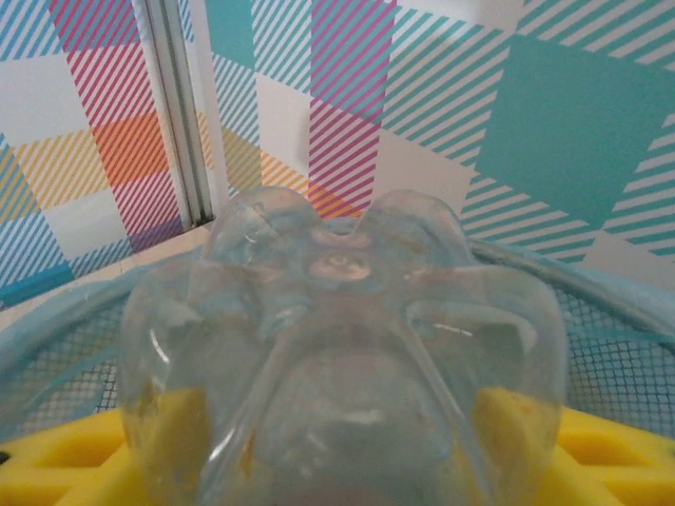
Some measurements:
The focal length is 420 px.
measured distance the surface at (637, 83) to the clamped bottle near (338, 349) (m) = 0.222
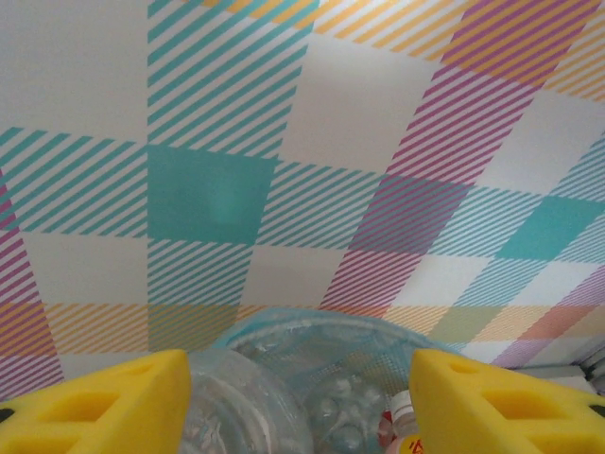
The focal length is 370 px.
measured distance the surface at (544, 30) to the surface at (296, 278) (m) = 0.270
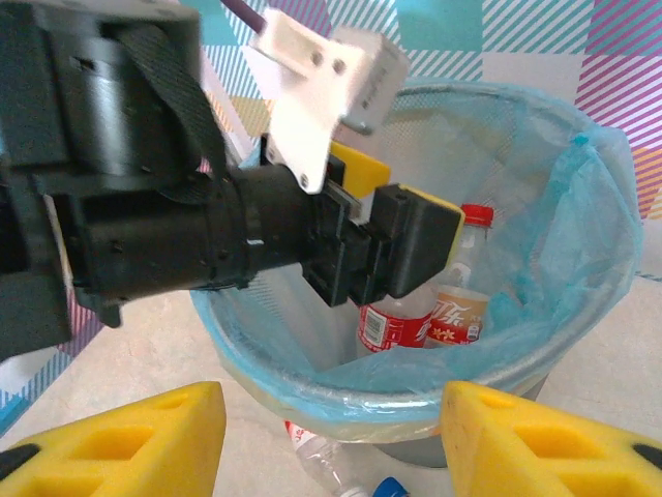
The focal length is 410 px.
measured distance the surface at (283, 452) to the light blue bag near (579, 238) (m) = 0.385
